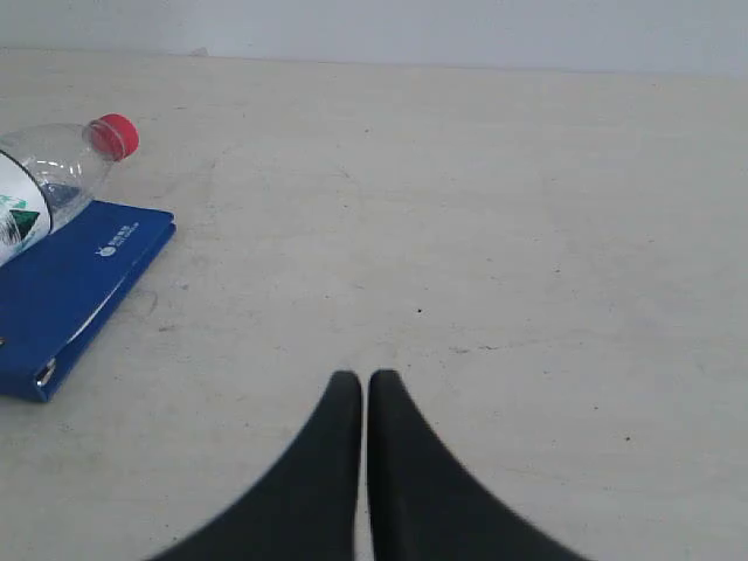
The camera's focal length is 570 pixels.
the binder at 70,282 fingertip range = 28.5 cm
the bottle at 55,174 distance from fingertips = 31.9 cm
